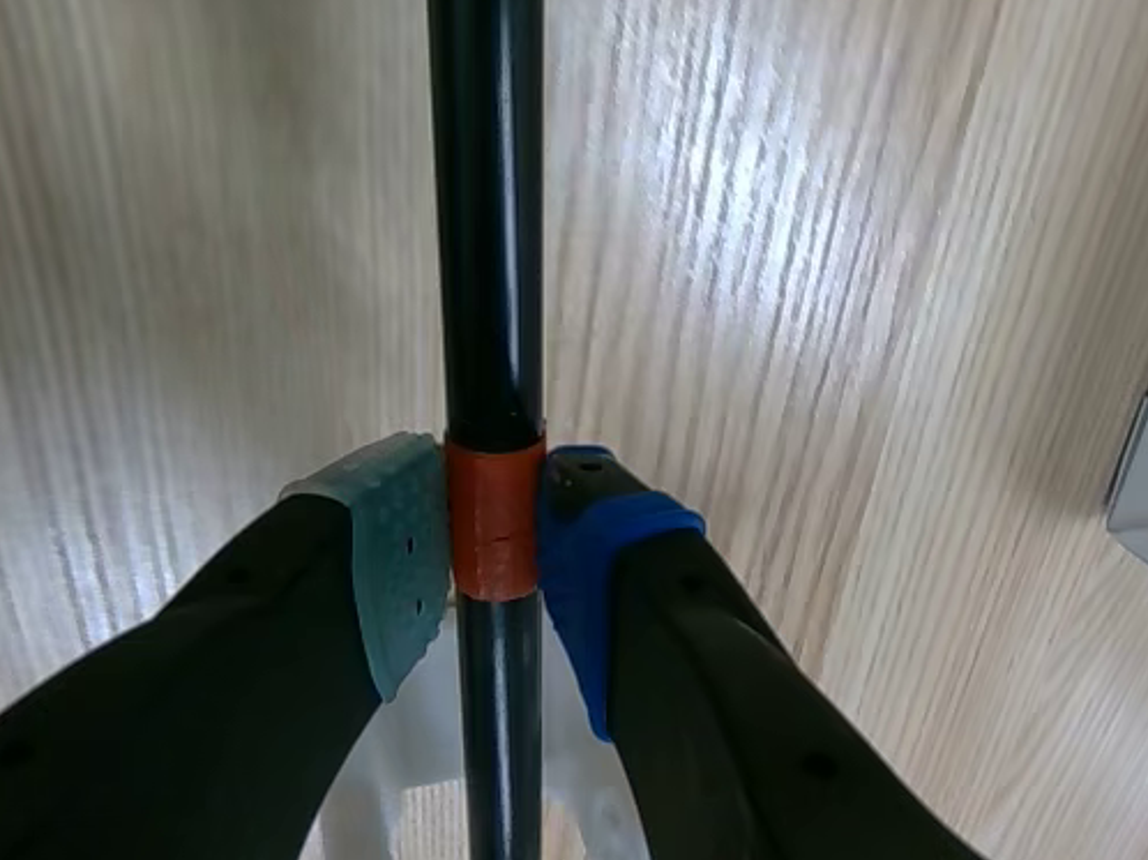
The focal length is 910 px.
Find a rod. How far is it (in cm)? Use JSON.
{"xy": [485, 204], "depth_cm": 9.1}
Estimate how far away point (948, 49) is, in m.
0.146
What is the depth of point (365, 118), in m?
0.126
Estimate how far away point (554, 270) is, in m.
0.146
